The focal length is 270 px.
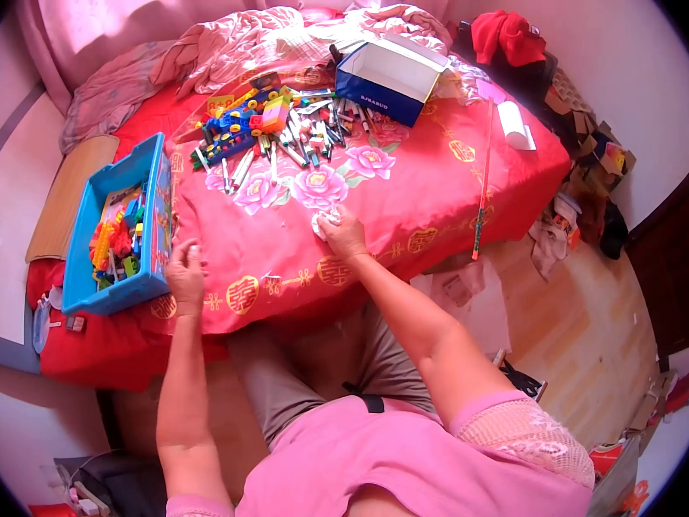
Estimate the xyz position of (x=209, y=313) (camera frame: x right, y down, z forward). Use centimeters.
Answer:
(-25.8, 10.9, 45.5)

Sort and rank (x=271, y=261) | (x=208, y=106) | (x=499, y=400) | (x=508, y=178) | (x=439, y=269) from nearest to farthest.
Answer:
(x=499, y=400), (x=271, y=261), (x=508, y=178), (x=208, y=106), (x=439, y=269)

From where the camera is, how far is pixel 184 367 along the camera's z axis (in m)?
0.29

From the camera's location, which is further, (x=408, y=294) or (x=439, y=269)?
(x=439, y=269)

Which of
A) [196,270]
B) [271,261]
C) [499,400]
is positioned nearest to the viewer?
[499,400]

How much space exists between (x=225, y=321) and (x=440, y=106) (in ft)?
2.56

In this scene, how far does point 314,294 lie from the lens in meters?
0.49

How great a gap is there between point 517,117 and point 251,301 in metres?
0.86

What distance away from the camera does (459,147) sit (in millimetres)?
576

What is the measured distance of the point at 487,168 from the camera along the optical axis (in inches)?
21.88

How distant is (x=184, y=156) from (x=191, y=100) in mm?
408

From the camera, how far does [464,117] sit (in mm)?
628

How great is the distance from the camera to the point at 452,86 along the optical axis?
67.0 centimetres

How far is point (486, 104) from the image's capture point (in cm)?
66.4

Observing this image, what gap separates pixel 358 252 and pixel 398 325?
0.14m

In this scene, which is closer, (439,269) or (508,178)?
(508,178)

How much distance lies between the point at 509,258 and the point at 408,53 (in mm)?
887

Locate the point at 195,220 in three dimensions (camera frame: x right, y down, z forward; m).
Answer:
(-0.336, -0.084, 0.526)

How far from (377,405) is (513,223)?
67.0 centimetres

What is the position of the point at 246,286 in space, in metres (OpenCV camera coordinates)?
(-0.179, 0.052, 0.457)

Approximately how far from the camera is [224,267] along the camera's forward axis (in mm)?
483

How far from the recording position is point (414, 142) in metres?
0.58

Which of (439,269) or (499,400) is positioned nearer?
(499,400)
